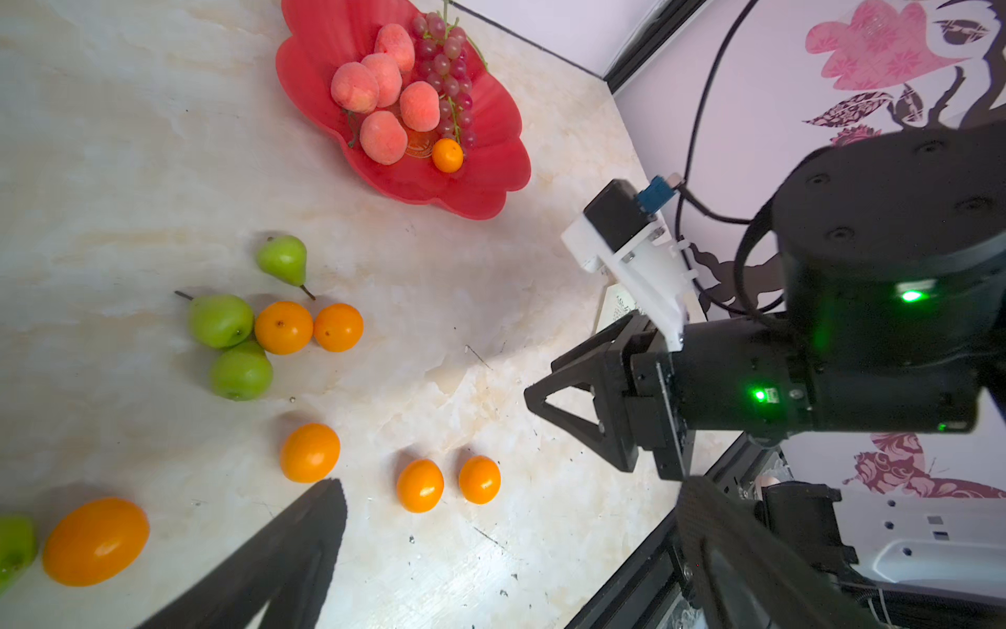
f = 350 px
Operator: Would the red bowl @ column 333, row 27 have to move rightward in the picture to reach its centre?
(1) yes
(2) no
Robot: (1)
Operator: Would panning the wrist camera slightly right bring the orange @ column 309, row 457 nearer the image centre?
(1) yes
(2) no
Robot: (2)
